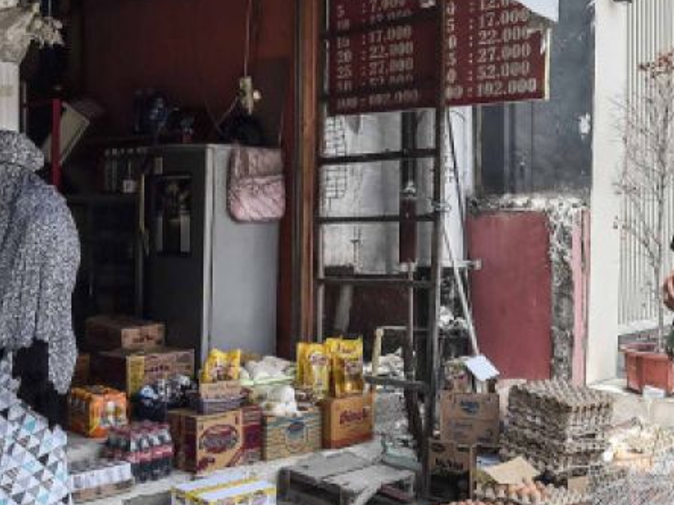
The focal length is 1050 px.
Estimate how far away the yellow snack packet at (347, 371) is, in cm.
659.8
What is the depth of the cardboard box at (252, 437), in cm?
606.2
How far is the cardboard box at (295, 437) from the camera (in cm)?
624.2
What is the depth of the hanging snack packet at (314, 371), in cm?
658.2
